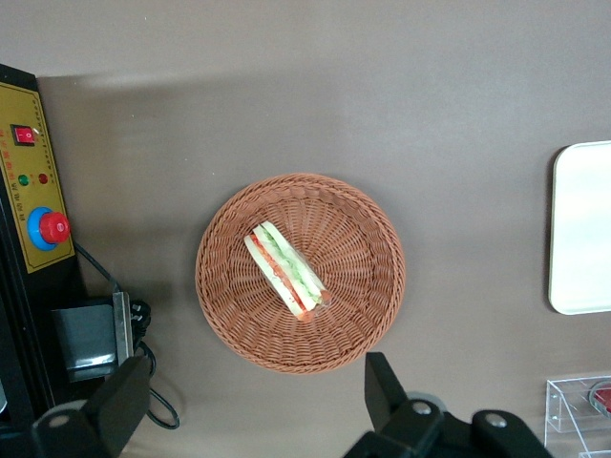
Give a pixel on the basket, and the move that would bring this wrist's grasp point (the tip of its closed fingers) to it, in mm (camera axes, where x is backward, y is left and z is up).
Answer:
(355, 315), offset (-407, -85, -73)

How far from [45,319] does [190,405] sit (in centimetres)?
26.8

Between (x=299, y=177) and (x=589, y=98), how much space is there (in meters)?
0.434

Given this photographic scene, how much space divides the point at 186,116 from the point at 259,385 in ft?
1.435

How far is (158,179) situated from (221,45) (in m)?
0.210

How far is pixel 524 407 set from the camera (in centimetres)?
62.5

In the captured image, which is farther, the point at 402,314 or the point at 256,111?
the point at 402,314

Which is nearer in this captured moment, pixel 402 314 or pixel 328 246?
pixel 328 246

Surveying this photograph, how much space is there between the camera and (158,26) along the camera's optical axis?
0.503 m

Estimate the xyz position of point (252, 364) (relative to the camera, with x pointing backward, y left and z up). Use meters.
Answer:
(-0.604, 0.091, -0.214)

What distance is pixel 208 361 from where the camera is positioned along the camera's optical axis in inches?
23.67

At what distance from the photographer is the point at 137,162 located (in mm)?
537

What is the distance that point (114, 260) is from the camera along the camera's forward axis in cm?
56.5

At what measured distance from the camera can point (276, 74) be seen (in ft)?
1.694

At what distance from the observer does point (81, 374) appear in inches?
20.53

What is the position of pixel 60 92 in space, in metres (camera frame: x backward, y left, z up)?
(-0.517, 0.348, 0.200)

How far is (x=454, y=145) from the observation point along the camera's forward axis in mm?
538

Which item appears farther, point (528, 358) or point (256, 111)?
point (528, 358)
